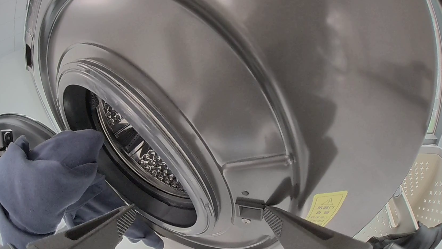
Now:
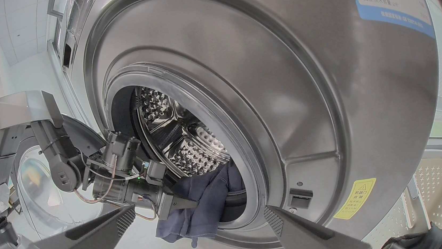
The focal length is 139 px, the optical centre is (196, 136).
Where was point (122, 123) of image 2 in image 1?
[81, 123]
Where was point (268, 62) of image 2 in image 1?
[177, 42]
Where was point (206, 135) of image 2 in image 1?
hidden
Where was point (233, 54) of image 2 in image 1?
[143, 39]
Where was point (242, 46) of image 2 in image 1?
[149, 28]
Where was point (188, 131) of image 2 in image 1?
hidden
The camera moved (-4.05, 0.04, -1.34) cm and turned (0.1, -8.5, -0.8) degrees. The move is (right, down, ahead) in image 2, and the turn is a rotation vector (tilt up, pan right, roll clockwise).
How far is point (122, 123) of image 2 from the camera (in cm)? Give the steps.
Match in image 1: (81, 123)
Lens distortion: too large to triangulate
Depth by eye ≈ 28.1 cm
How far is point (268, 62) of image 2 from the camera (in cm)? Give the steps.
Match in image 1: (177, 42)
Lens distortion: too large to triangulate
Depth by eye ≈ 6.8 cm
